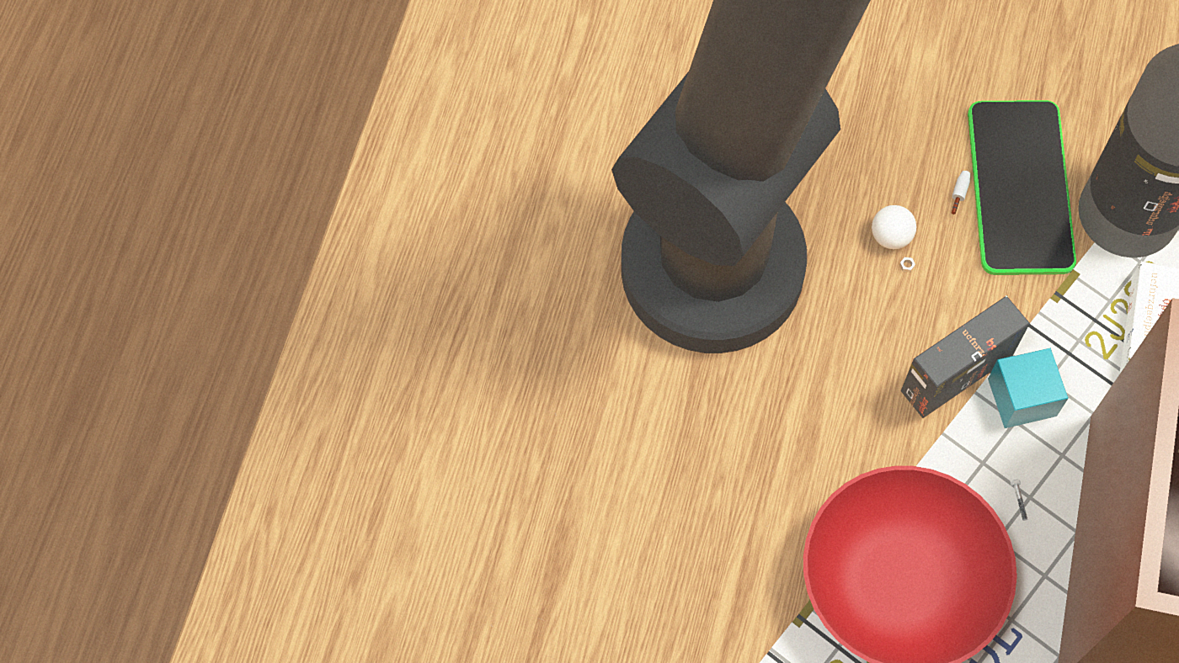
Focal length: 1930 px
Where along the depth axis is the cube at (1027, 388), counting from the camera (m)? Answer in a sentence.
From where the picture was taken, the cube at (1027, 388) is about 1.4 m away.
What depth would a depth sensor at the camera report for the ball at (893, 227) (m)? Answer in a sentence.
The depth at the ball at (893, 227) is 1.4 m.
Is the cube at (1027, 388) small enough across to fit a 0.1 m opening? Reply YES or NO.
YES
